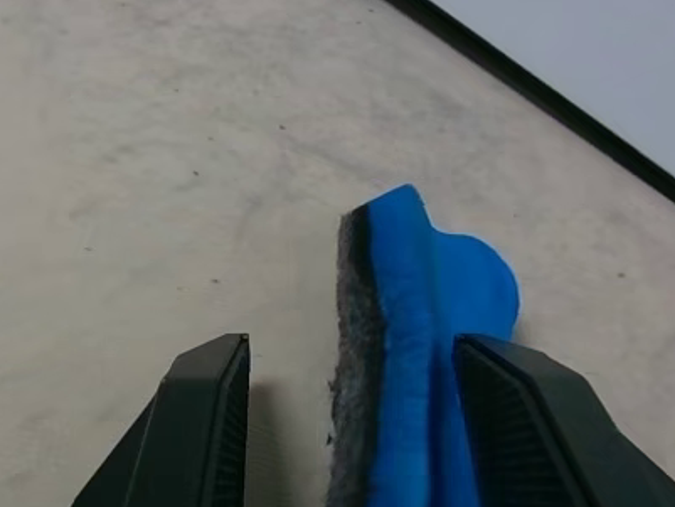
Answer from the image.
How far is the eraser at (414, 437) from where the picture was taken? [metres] 0.094 metres
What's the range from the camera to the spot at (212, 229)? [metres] 0.138 metres
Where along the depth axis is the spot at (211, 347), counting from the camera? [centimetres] 9.1 centimetres
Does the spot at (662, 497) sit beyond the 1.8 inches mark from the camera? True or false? True
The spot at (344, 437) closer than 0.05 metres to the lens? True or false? False
